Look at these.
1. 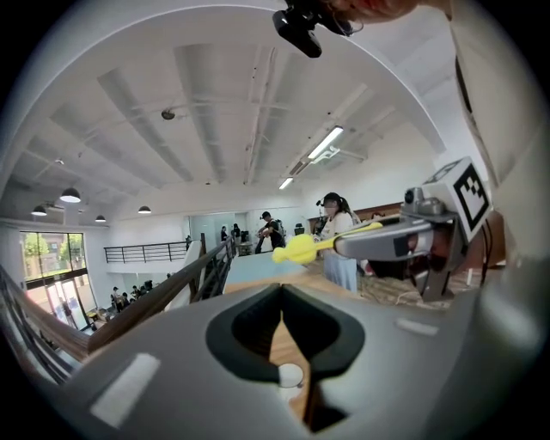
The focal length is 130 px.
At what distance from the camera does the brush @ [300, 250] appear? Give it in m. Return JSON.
{"value_m": 0.15}
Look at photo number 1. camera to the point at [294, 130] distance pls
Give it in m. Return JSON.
{"value_m": 2.89}
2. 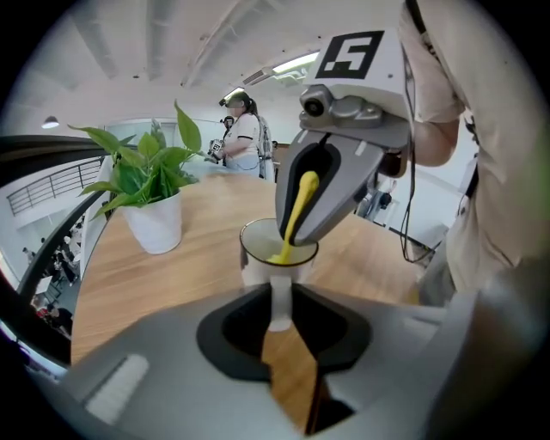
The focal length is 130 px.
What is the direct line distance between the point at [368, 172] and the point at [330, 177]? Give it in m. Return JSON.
{"value_m": 0.03}
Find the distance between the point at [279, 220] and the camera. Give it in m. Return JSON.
{"value_m": 0.12}
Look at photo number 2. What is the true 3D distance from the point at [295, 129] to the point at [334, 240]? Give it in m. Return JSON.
{"value_m": 4.59}
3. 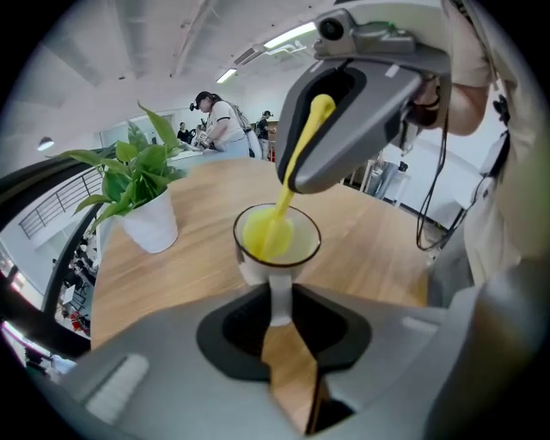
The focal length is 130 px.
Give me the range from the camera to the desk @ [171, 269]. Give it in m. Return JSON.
{"value_m": 0.17}
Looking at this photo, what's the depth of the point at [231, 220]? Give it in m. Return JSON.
{"value_m": 0.28}
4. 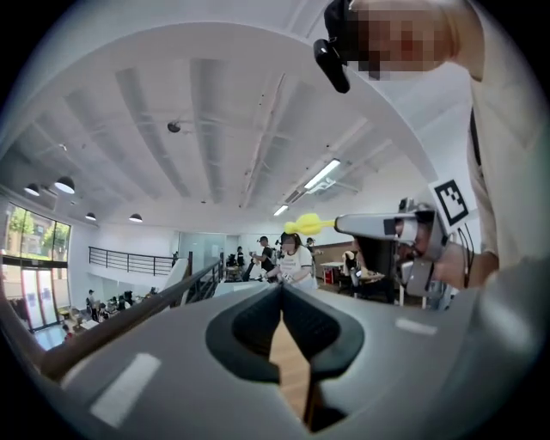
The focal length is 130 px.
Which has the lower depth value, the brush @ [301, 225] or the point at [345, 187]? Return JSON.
{"value": "brush @ [301, 225]"}
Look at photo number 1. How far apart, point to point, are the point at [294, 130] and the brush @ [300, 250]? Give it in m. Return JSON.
{"value_m": 3.60}
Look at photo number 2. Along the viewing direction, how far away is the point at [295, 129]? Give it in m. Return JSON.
{"value_m": 3.74}
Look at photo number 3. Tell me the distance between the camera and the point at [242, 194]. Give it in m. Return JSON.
{"value_m": 0.40}
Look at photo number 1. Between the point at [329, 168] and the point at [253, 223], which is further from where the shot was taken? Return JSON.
{"value": "point at [253, 223]"}
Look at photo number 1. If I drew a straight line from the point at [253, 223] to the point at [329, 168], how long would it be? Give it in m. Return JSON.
{"value_m": 4.02}
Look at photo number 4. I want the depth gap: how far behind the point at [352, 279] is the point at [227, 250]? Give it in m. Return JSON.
{"value_m": 3.35}
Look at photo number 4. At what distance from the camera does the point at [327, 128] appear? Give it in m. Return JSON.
{"value_m": 2.24}
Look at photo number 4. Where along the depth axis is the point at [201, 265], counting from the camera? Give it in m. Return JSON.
{"value_m": 5.65}
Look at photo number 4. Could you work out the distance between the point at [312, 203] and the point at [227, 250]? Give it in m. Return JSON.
{"value_m": 4.39}
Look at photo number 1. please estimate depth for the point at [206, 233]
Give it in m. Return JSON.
{"value_m": 5.93}
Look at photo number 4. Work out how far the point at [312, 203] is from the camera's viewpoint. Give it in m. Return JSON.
{"value_m": 5.32}
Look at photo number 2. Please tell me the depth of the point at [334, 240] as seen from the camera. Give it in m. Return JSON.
{"value_m": 0.33}
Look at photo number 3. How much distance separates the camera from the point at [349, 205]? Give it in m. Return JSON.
{"value_m": 0.39}
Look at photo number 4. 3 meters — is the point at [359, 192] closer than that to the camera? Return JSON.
{"value": false}
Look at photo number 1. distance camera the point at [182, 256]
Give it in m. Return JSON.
{"value_m": 5.11}
